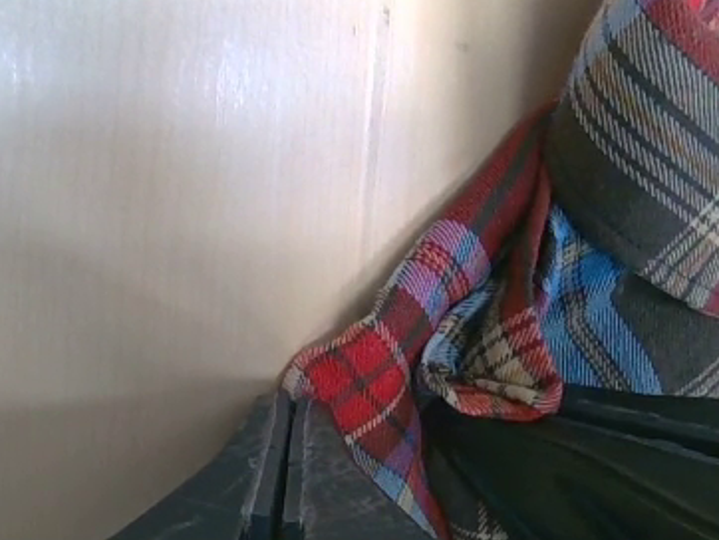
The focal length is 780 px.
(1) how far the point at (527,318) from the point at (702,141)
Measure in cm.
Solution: 5.1 centimetres
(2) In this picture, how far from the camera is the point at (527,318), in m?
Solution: Roughly 0.158 metres.
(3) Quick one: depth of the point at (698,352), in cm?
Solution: Depth: 18.9 centimetres.
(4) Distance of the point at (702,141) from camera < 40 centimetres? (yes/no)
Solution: yes
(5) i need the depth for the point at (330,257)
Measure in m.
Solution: That's 0.150 metres.
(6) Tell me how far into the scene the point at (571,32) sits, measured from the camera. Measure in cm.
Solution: Roughly 18.9 centimetres.
